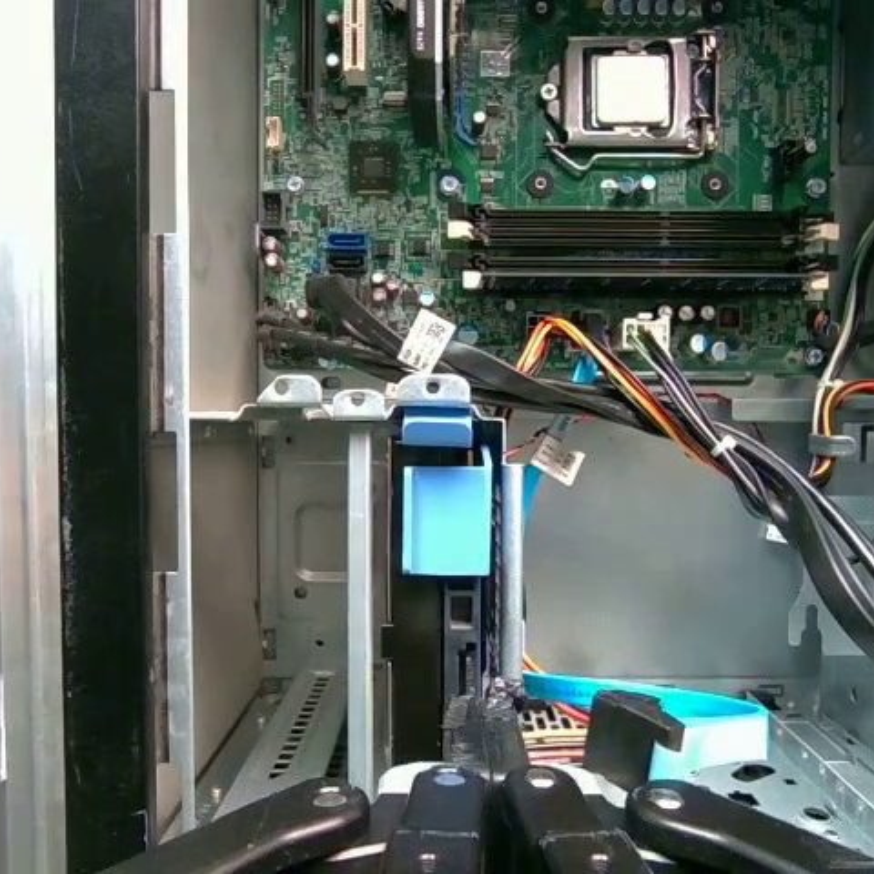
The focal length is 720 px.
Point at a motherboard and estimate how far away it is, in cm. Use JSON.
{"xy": [609, 164], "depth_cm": 30.5}
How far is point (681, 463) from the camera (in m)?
0.329
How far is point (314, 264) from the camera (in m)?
0.303
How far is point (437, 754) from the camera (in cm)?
17.7
